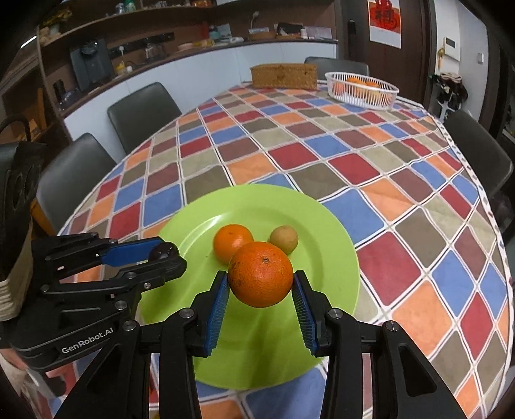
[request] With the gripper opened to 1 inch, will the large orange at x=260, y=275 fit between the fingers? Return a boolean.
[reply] false
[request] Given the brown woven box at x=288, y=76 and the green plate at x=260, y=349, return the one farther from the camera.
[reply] the brown woven box
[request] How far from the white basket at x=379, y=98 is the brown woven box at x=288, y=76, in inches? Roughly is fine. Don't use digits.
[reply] thirteen inches
